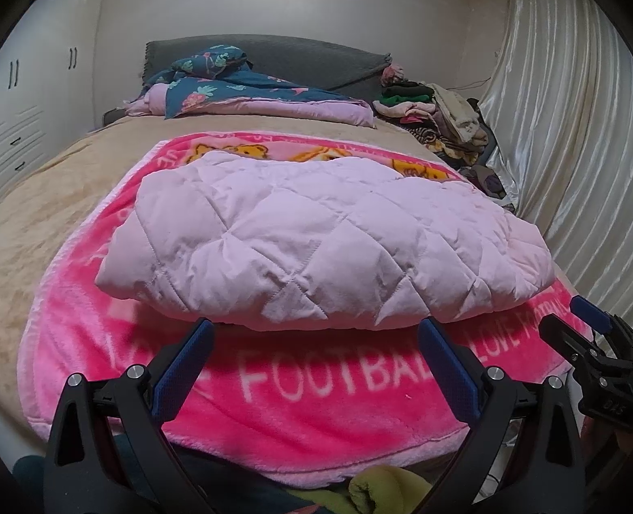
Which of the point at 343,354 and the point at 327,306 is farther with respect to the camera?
the point at 343,354

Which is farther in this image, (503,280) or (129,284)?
(503,280)

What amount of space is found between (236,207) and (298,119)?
1156mm

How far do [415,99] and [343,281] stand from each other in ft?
6.477

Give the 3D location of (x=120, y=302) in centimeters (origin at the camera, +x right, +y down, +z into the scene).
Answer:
(-21.8, 5.2, 21.2)

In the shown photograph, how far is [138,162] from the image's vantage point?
49.0 centimetres

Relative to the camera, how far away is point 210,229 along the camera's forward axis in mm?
192

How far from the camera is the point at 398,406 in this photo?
0.202 metres

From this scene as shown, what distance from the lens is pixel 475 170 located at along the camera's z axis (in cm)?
156.3

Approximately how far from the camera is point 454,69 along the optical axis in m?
1.806

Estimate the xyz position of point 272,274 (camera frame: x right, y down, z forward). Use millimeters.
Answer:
(-33, 13, 185)

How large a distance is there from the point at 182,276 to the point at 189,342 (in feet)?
0.319

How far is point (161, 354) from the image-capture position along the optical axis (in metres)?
0.076

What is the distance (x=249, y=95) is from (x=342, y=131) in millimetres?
540

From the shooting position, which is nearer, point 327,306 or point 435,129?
point 327,306

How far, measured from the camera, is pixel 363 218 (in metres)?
0.218

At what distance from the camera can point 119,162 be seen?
0.524 m

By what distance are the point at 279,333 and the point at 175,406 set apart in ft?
0.583

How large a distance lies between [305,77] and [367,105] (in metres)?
0.743

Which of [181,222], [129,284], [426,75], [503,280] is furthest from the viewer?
[426,75]

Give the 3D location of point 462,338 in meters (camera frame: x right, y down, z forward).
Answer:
(0.185, 0.104, 0.265)

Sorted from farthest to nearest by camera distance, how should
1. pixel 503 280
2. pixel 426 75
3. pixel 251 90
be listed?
pixel 426 75, pixel 251 90, pixel 503 280

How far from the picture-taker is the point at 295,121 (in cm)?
109.6
